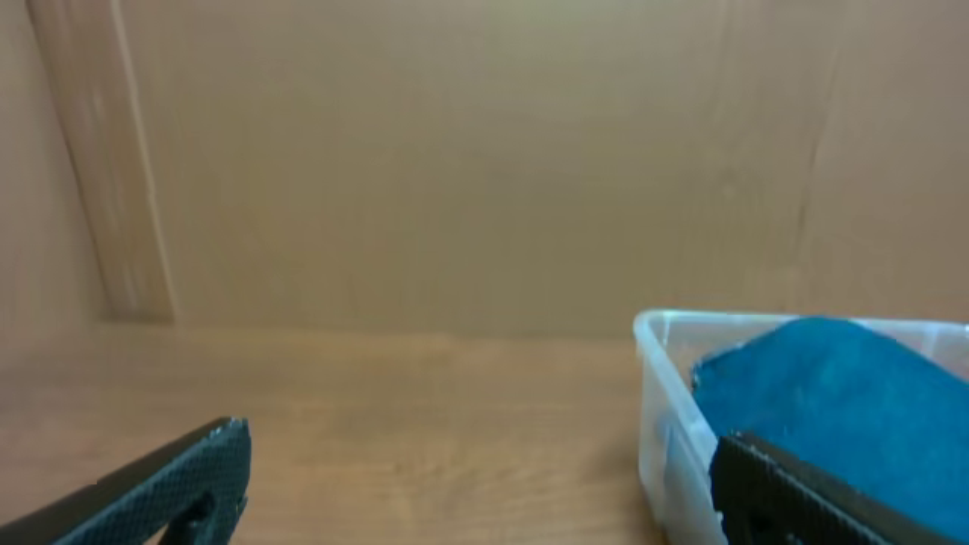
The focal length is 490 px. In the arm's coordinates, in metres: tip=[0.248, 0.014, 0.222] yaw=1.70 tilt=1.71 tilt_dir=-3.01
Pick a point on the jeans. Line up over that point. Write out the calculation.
Jeans: pixel (825, 395)
Going straight down, the gripper lands: below the picture
Offset right in the picture: about 0.211 m
Offset up in the picture: about 0.177 m
Picture right, in the arm's axes = (cos(yaw), sin(yaw)) = (cos(1.70), sin(1.70)) = (-0.129, 0.992)
Picture up, in the arm's axes = (-sin(yaw), cos(yaw)) = (-0.992, -0.129)
Move = offset right * picture right + offset up * picture up = 0.211 * (-0.129, 0.992) + 0.177 * (-0.992, -0.129) = (-0.203, 0.186) m
Goal = tip + move = (0.248, 0.014) + (-0.203, 0.186) = (0.045, 0.200) m
Distance to move = sqrt((-0.203)^2 + 0.186^2) = 0.275 m
Lined up before moving (within 0.02 m)? 0.275 >= 0.02, so no
